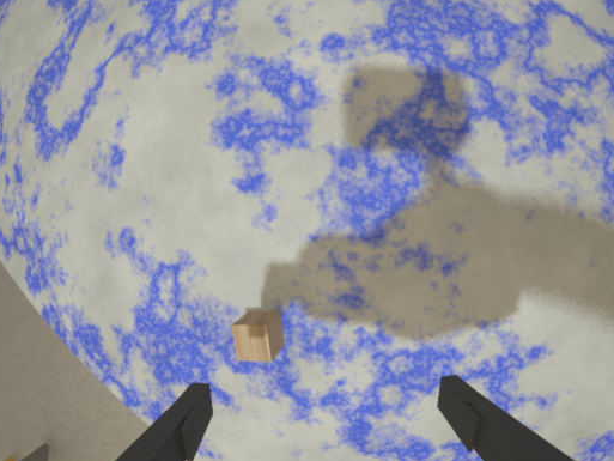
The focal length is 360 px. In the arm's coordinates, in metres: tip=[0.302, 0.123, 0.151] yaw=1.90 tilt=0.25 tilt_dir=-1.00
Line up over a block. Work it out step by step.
Block: at (257, 335)
Spot straight below the gripper: (351, 325)
Offset right in the picture ≈ -0.057 m
Offset up in the picture ≈ -0.001 m
Picture right, in the arm's axes = (cos(yaw), sin(yaw)) = (cos(1.90), sin(1.90)) = (-0.323, 0.946)
Picture up, in the arm's axes = (-sin(yaw), cos(yaw)) = (-0.946, -0.323)
Move = offset right × picture right + offset up × picture up = -0.057 × (-0.323, 0.946) + (-0.001) × (-0.946, -0.323) = (0.019, -0.054) m
New position = tip + move = (0.302, 0.123) + (0.019, -0.054) = (0.321, 0.069) m
Length of the move = √(0.019² + (-0.054)²) = 0.057 m
Already lined up (within 0.02 m)? 0.057 ≥ 0.02, so no
